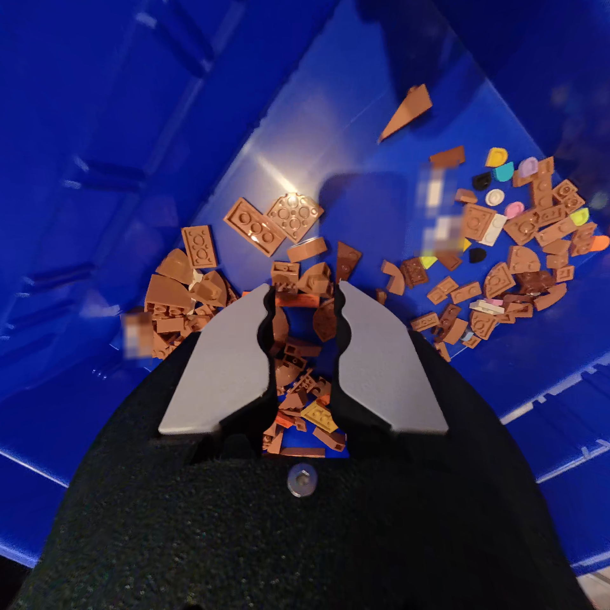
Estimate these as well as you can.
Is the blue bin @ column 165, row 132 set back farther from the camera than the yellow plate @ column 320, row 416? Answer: no
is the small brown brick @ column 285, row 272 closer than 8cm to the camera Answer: no
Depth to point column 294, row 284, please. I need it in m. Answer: The distance from the camera to point column 294, row 284 is 0.153m.
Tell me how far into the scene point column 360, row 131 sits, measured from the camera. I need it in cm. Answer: Point column 360, row 131 appears at a camera distance of 12.7cm.
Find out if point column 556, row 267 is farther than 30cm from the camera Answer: no
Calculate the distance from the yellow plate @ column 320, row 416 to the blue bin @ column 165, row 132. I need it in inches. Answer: The yellow plate @ column 320, row 416 and the blue bin @ column 165, row 132 are 7.2in apart.
